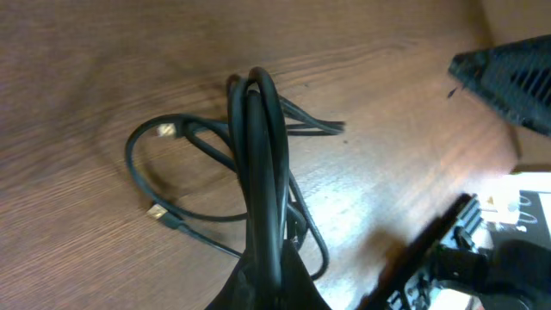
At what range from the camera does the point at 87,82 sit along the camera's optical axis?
238 millimetres

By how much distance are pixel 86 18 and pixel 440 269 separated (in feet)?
1.800

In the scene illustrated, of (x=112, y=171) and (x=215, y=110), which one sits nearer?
(x=112, y=171)

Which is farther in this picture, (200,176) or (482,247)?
(482,247)

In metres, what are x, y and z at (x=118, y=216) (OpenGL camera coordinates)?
(-0.137, -0.053, -0.240)

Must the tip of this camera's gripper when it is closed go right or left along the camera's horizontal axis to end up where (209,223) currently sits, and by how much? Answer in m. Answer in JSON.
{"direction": "left", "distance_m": 0.066}

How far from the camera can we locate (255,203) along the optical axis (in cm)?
7.5

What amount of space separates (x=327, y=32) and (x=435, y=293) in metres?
0.439

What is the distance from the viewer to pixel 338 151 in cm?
38.9

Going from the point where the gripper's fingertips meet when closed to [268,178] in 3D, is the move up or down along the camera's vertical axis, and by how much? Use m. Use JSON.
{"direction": "up", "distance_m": 0.027}

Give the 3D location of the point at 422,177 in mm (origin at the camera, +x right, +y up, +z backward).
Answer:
(260, -40, -495)

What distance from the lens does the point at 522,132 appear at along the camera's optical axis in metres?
0.752

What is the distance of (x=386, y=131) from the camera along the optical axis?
17.79 inches

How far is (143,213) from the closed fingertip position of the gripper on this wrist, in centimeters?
19.7

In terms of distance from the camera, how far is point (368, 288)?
15.63 inches

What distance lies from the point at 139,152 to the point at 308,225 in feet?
0.688

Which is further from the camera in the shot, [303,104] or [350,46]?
[350,46]

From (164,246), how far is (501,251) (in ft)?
1.403

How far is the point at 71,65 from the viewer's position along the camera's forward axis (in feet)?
0.764

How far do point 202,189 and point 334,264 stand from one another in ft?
0.670

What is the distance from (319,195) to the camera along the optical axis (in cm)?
36.3

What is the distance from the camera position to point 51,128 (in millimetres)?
222

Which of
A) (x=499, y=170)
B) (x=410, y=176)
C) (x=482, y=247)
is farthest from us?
(x=499, y=170)

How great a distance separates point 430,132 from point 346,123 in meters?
0.224

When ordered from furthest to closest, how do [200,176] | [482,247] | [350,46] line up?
[482,247] → [350,46] → [200,176]

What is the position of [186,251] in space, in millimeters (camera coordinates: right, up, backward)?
(-86, -93, -268)

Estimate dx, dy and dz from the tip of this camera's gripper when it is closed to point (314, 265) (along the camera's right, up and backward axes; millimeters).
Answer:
(49, -104, -254)
